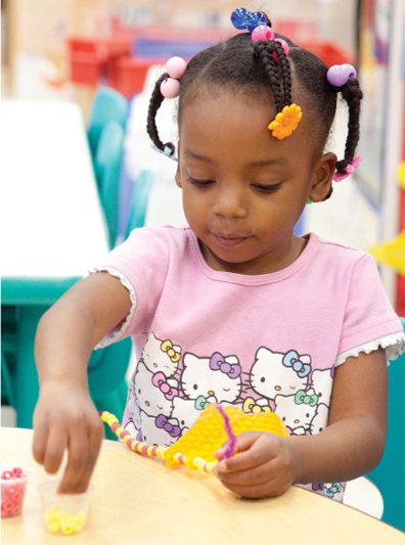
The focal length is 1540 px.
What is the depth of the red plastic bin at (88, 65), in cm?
531.1
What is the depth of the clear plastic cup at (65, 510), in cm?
96.8
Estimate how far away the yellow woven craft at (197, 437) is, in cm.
110.0
